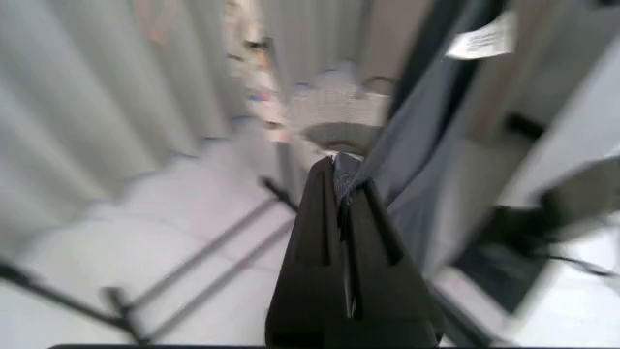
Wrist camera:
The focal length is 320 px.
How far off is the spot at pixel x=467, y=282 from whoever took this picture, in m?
Around 1.04 meters

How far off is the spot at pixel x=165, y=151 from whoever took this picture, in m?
Around 1.48 meters

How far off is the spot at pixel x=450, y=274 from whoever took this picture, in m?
Around 1.07 meters

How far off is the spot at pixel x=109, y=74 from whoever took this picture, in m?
Around 1.12 meters

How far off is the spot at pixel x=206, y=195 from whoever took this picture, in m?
Around 1.39 meters

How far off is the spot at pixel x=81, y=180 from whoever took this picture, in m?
Around 1.25 meters

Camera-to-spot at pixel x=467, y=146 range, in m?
Around 1.49 meters

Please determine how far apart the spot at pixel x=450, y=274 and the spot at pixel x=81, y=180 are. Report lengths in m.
Around 1.44 meters

